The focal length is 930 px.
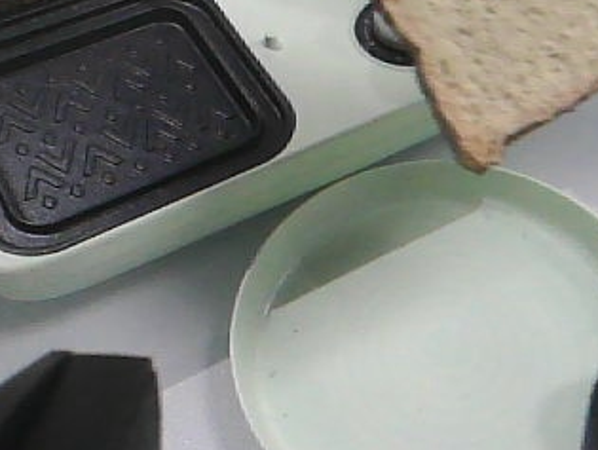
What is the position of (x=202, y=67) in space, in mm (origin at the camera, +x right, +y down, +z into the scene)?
(-44, -73, 434)

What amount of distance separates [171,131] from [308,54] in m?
0.07

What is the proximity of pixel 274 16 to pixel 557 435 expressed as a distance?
23.1 centimetres

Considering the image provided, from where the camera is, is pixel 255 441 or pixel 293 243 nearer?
pixel 255 441

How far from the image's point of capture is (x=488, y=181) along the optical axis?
0.44 meters

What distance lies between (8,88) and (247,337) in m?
0.16

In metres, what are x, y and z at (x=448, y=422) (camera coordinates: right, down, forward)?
(0.061, 0.081, 0.378)

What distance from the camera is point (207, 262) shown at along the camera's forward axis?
437 mm

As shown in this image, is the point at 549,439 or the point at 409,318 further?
the point at 409,318

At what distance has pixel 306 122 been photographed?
407 millimetres

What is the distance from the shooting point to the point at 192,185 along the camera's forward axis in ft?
1.27

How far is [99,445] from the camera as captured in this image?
0.317ft

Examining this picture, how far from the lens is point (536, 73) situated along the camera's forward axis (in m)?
0.25

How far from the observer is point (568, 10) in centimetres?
25.3

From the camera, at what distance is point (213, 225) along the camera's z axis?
40.5 centimetres

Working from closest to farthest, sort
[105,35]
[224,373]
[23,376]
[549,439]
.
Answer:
[23,376] → [549,439] → [224,373] → [105,35]

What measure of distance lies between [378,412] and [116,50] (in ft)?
0.68
